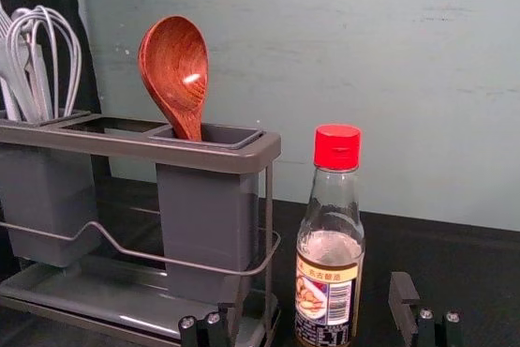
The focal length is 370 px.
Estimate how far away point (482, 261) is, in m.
0.401
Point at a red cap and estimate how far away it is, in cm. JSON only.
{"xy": [335, 140], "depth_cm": 21.9}
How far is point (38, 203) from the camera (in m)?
0.282
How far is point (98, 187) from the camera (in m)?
0.577
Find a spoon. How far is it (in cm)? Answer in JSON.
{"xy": [173, 52], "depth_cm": 26.0}
